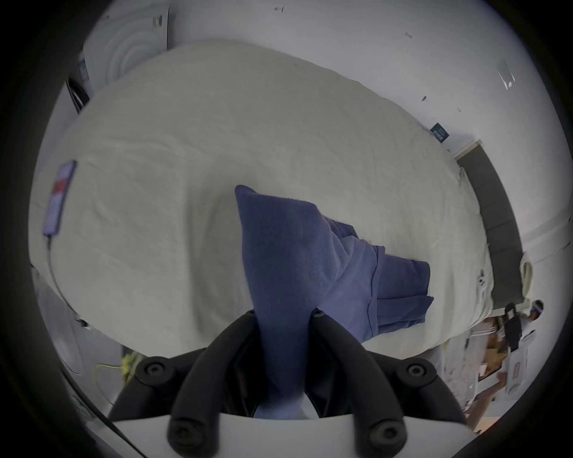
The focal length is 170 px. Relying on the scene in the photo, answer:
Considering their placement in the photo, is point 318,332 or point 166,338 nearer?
point 318,332

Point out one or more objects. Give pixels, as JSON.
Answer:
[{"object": "shirt", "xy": [310, 263]}]

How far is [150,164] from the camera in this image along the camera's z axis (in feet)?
0.66

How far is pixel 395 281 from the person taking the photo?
0.25 meters

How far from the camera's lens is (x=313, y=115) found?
344 mm

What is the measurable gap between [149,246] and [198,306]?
0.337 ft

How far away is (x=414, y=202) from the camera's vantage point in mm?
367

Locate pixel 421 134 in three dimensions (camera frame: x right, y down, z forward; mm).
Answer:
(751, -530, 642)

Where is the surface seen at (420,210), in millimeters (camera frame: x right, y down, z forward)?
(365, -51, 367)

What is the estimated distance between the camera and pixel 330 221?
0.25m

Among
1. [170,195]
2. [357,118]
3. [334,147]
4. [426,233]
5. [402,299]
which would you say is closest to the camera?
[170,195]

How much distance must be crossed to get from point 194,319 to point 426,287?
43.4cm

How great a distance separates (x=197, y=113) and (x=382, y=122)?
23.91 inches

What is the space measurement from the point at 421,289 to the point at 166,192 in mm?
500

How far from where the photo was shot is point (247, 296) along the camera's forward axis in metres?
0.20

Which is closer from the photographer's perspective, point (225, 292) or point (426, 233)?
point (225, 292)

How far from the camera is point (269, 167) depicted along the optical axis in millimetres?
260

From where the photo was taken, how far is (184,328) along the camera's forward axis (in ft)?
0.53
